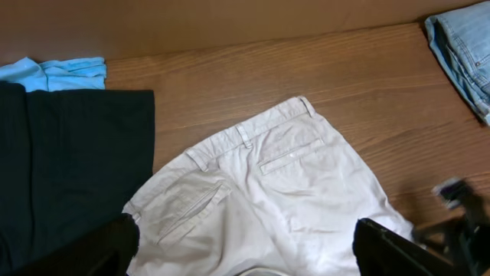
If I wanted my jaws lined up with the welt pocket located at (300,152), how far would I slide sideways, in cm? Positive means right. +10.8
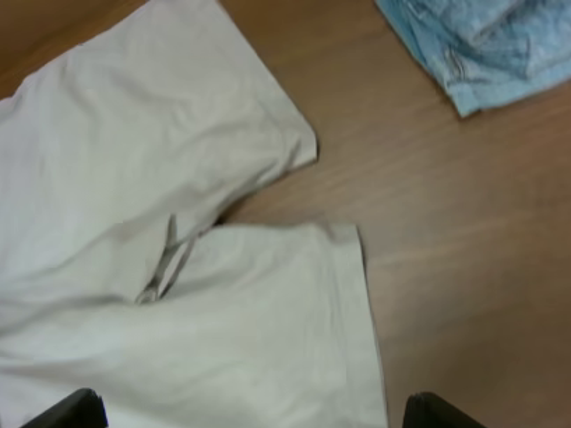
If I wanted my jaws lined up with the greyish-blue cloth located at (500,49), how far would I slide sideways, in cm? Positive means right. +20.0
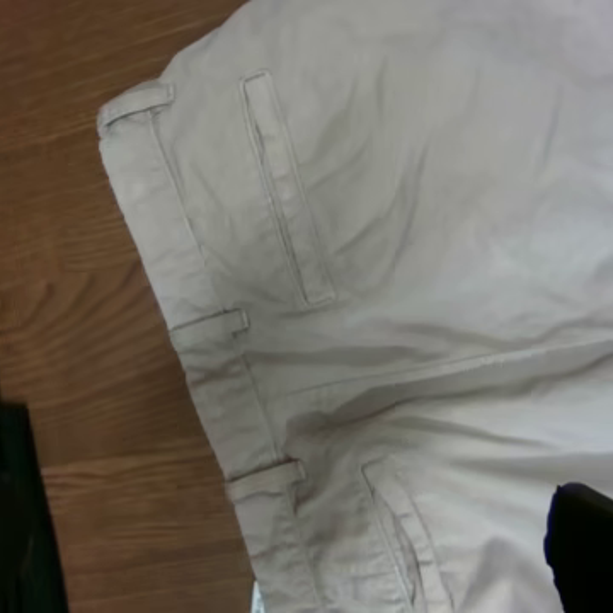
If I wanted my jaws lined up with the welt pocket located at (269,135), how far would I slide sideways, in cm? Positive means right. -1.1
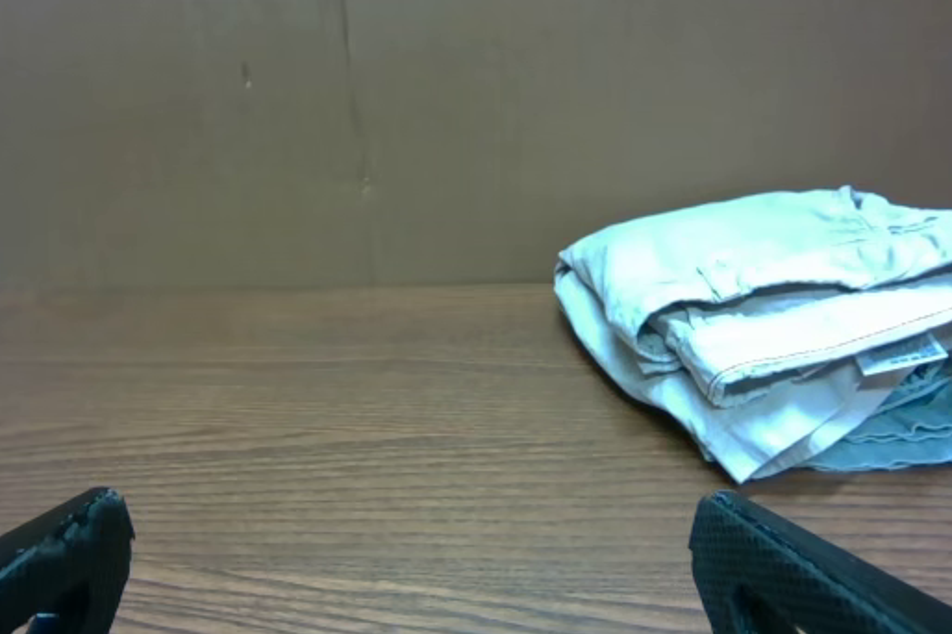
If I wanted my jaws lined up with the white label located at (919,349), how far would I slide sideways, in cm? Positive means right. +26.8
